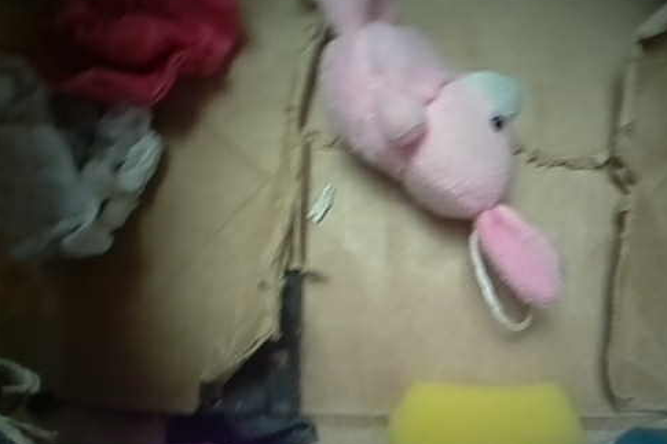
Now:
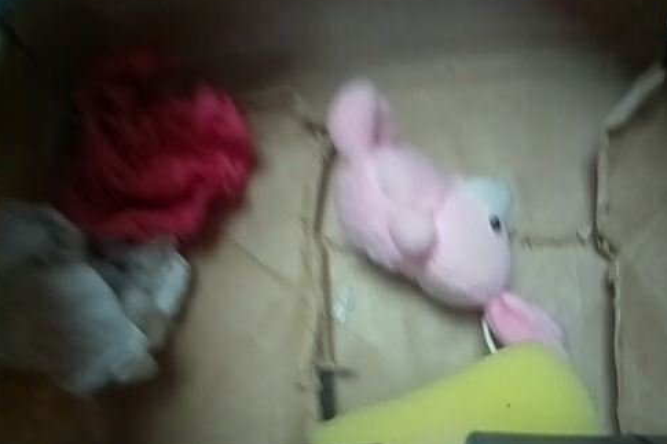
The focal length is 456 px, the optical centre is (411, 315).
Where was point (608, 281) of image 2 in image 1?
[619, 212]
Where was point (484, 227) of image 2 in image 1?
[483, 124]
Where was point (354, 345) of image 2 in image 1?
[328, 249]
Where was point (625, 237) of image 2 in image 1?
[645, 167]
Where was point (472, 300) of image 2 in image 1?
[461, 206]
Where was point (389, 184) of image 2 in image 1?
[381, 61]
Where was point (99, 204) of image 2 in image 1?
[67, 61]
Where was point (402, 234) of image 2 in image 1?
[388, 119]
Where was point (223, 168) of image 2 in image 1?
[205, 39]
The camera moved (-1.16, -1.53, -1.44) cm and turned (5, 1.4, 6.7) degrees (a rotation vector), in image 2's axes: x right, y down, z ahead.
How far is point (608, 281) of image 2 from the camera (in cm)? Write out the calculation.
In image 1: (619, 212)
Lens distortion: small
With the camera's turn undone = (619, 212) rotated by (-5, -1.4, -6.7) degrees = (591, 232)
Parallax in y = 232 - 281 = -49 px
Pixels from centre = 232 - 315 = -83 px
Depth = (focal length * move down - pixels from centre * move ahead) / parallax = (456 * (-1.53) - (-83) * (-1.44)) / (-49) = (-697.68 - 119.52) / (-49) = -817.2 / (-49) = 16.7 cm
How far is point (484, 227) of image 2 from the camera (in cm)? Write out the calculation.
In image 1: (483, 124)
Lens distortion: small
With the camera's turn undone = (483, 124) rotated by (-5, -1.4, -6.7) degrees = (450, 164)
Parallax in y = 164 - 227 = -63 px
Pixels from centre = 164 - 315 = -151 px
Depth = (focal length * move down - pixels from centre * move ahead) / parallax = (456 * (-1.53) - (-151) * (-1.44)) / (-63) = (-697.68 - 217.44) / (-63) = -915.12 / (-63) = 14.5 cm
